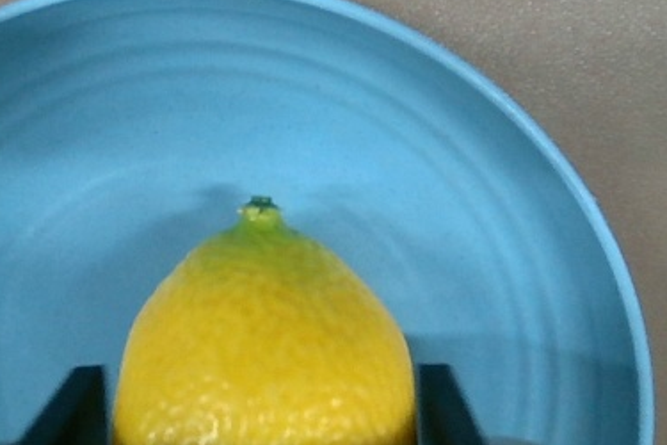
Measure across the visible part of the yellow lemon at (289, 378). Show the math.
True size ≈ 5.2 cm
Edge pixels: (120, 378), (415, 378)
Size in pixels = 415 - 120 = 295 px
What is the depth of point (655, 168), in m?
0.164
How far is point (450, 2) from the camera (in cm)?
15.9
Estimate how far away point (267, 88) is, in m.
0.149
